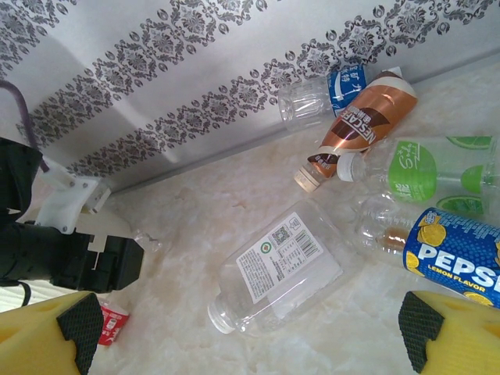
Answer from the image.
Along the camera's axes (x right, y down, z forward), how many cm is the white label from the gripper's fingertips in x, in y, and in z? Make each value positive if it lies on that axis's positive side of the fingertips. (3.9, 2.1, 21.6)
